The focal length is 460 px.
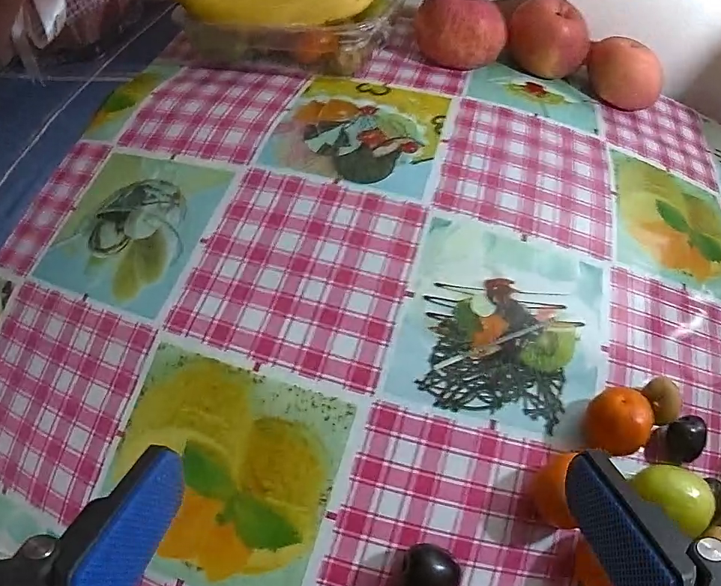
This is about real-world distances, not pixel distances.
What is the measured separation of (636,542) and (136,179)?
344 millimetres

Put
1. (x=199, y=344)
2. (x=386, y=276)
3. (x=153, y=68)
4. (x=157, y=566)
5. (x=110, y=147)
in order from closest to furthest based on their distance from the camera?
(x=157, y=566) → (x=199, y=344) → (x=386, y=276) → (x=110, y=147) → (x=153, y=68)

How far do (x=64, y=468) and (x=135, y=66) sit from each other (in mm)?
373

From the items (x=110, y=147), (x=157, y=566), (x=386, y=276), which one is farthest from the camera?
(x=110, y=147)

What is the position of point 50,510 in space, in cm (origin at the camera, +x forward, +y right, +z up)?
(18.9, -17.2, -11.7)

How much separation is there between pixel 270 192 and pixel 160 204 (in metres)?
0.077

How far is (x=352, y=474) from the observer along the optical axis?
210mm

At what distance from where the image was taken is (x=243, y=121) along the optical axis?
323 millimetres

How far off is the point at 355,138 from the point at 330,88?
0.227 feet

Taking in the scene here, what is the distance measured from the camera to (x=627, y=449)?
0.634 ft

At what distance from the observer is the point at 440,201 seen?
0.288m

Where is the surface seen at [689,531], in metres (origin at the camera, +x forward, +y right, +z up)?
(0.161, 0.162, -0.116)

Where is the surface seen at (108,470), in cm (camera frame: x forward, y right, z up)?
(20.4, -13.4, -9.2)

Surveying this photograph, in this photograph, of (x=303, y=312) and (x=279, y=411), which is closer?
(x=279, y=411)

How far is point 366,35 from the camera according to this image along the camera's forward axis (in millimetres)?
319

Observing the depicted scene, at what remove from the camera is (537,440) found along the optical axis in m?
0.217

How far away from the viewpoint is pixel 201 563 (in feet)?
0.606

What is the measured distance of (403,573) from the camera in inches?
6.85

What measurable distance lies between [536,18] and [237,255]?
31.8 cm

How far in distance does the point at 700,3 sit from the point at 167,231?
506 mm

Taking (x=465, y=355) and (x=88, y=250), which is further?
(x=88, y=250)

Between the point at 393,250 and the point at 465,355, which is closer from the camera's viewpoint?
the point at 465,355

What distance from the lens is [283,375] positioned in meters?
0.233
